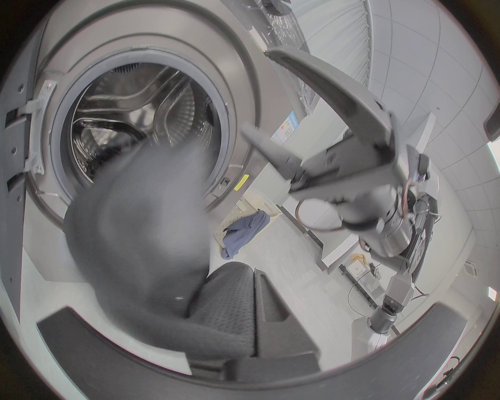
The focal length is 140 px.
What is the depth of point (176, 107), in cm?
37.0
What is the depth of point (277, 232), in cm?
164.4
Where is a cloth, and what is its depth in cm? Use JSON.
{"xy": [242, 231], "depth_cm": 67.4}
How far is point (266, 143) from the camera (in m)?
0.13
